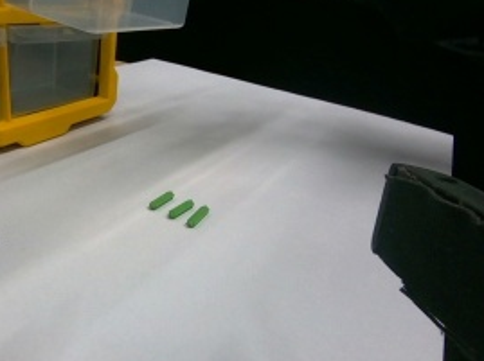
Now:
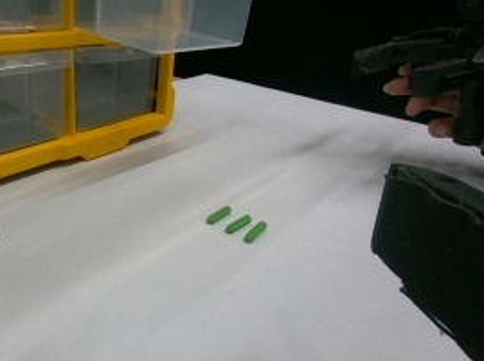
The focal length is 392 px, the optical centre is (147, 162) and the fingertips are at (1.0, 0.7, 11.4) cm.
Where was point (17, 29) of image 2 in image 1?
out of view
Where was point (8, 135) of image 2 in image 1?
out of view
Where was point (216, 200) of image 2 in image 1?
[160, 186]
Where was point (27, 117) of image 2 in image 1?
out of view
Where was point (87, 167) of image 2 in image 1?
[24, 154]
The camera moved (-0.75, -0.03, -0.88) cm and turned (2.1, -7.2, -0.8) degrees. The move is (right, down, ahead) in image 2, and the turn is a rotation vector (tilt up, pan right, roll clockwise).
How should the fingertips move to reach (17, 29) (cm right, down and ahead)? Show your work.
Same point in image 1: out of view, so can't triangulate
Depth ≈ 29.8 cm
Right of the camera = (x − centre x) × depth ÷ focal length = (17 − 147) × 29.8 ÷ 392 = -9.9 cm
Down from the camera = (y − centre y) × depth ÷ focal length = (29 − 162) × 29.8 ÷ 392 = -10.1 cm
From the fingertips = (right, down, depth) − fingertips = (-9.9, -10.1, 29.8) − (1.0, 0.7, 11.4) = (-10.9, -10.8, 18.4) cm
Is that point where the fingertips would close? no
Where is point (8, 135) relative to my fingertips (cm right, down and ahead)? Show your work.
Same point in image 1: out of view, so can't triangulate
Depth ≈ 32.4 cm
Right of the camera = (x − centre x) × depth ÷ focal length = (8 − 147) × 32.4 ÷ 392 = -11.5 cm
Down from the camera = (y − centre y) × depth ÷ focal length = (135 − 162) × 32.4 ÷ 392 = -2.2 cm
From the fingertips = (right, down, depth) − fingertips = (-11.5, -2.2, 32.4) − (1.0, 0.7, 11.4) = (-12.5, -2.9, 21.0) cm
Is that point where the fingertips would close? no
